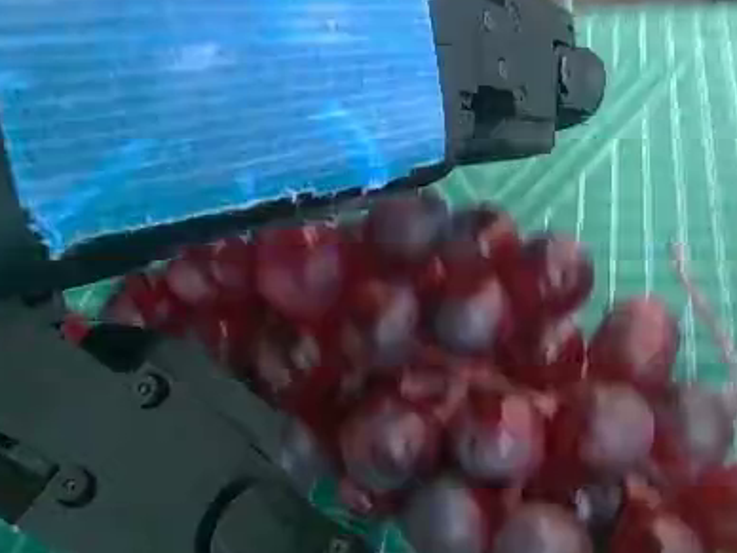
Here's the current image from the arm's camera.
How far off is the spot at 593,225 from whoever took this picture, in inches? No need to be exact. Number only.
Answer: 9
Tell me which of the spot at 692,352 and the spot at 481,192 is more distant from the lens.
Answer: spot at 481,192
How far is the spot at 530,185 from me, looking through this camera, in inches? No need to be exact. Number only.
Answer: 10
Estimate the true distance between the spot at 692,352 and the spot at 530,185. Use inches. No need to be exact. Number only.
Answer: 3
